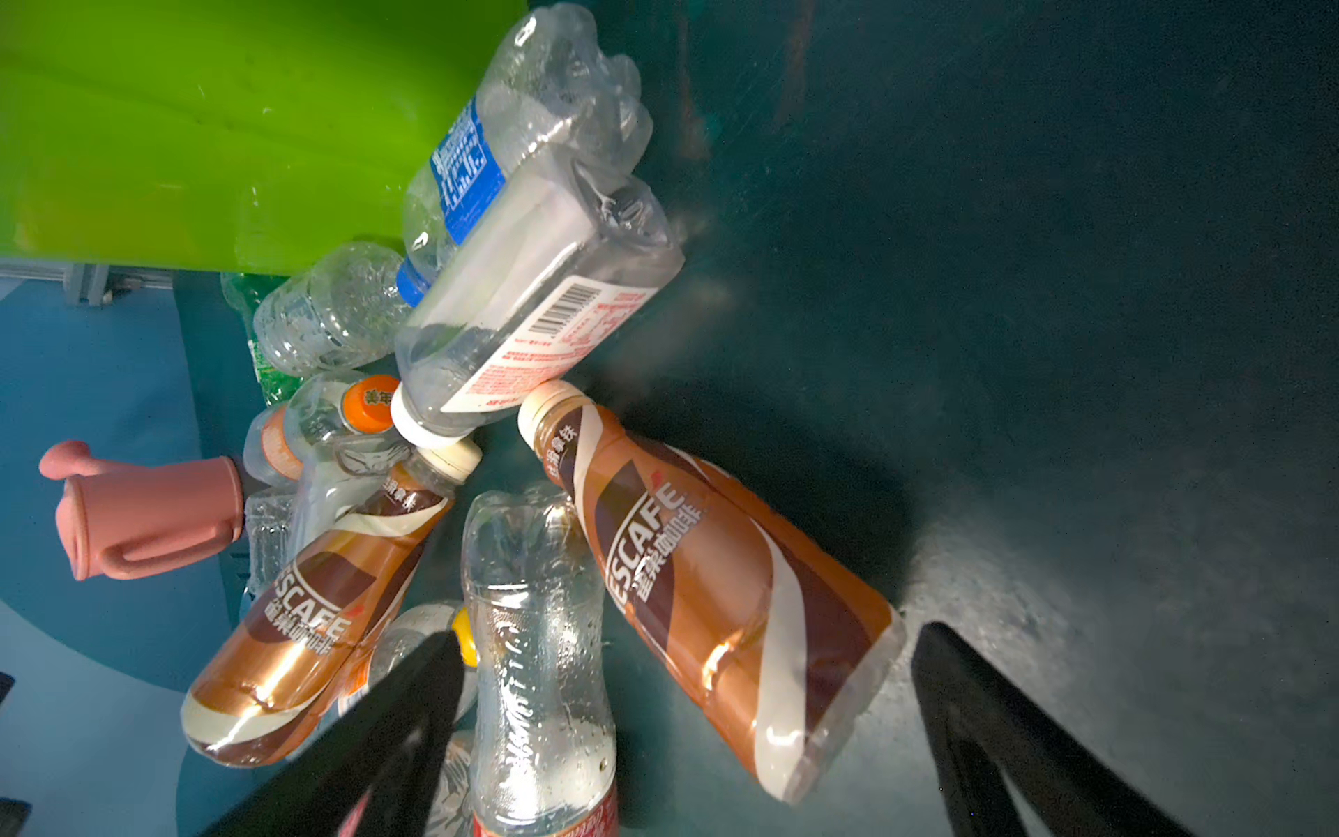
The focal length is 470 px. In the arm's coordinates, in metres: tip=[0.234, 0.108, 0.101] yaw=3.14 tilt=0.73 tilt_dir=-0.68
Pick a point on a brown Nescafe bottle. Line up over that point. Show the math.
Brown Nescafe bottle: pixel (778, 640)
Spot straight below the gripper: (752, 577)
Gap right in the picture ≈ 0.010 m
Gap up in the picture ≈ -0.011 m
Picture right, in the arm's axes = (cos(yaw), sin(yaw)) = (cos(3.14), sin(3.14)) = (-1.000, 0.002)
Picture up, in the arm's axes = (-sin(yaw), cos(yaw)) = (-0.002, -1.000)
Move = gap right · picture right + gap up · picture up = 0.010 · (-1.000, 0.002) + (-0.011) · (-0.002, -1.000) = (-0.010, 0.011) m
Goal = tip + move = (0.234, 0.108) + (-0.010, 0.011) = (0.224, 0.119) m
Distance to move = √((-0.010)² + 0.011²) = 0.015 m
Lined up before the move (within 0.02 m)? 0.015 < 0.02, so yes
